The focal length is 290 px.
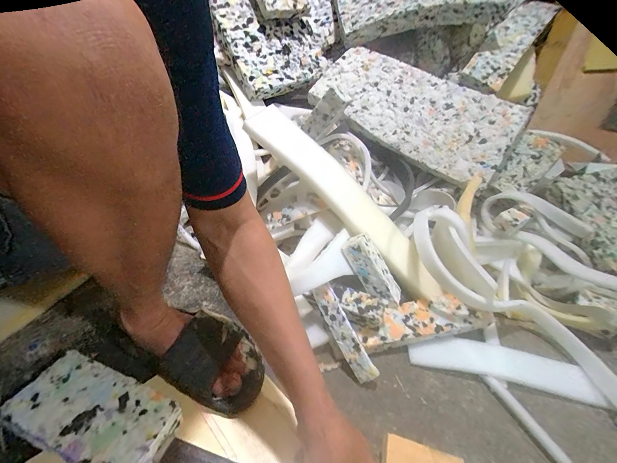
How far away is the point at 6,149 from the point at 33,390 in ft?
1.25

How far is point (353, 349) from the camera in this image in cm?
45.8

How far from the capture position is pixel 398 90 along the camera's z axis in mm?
750

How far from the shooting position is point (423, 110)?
2.411 feet

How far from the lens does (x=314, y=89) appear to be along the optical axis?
2.503ft

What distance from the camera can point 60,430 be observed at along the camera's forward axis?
1.077 feet

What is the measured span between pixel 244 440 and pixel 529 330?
22.97 inches

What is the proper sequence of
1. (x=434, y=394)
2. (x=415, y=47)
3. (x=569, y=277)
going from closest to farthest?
(x=434, y=394) → (x=569, y=277) → (x=415, y=47)

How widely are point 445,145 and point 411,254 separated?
12.00 inches

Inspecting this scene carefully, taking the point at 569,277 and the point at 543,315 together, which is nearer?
the point at 543,315

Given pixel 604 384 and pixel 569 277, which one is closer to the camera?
pixel 604 384

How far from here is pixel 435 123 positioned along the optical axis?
0.73 metres

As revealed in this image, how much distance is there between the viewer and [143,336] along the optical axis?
38.5cm

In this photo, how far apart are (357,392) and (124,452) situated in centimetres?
31.2

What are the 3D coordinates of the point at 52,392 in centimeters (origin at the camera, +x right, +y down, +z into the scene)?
(-32.4, 20.4, 36.2)

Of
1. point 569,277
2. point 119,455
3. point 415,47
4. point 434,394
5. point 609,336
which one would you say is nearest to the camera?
point 119,455

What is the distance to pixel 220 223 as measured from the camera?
30.8cm

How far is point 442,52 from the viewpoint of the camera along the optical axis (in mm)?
866

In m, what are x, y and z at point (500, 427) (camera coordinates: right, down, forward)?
(0.288, 0.293, 0.429)

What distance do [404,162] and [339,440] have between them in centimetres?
63.8

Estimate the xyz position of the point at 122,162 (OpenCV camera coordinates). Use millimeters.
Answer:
(-101, -37, 155)

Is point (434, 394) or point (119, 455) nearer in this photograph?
point (119, 455)

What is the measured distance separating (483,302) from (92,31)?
0.58m
